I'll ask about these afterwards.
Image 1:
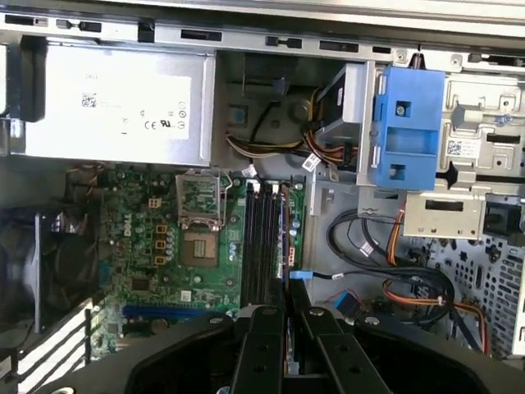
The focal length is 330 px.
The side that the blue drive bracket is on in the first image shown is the right.
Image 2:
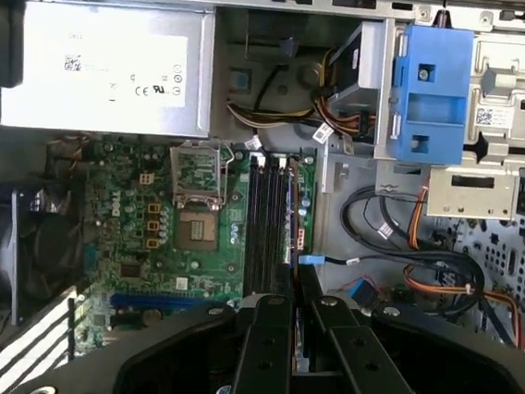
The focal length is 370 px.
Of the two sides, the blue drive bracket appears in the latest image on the right.
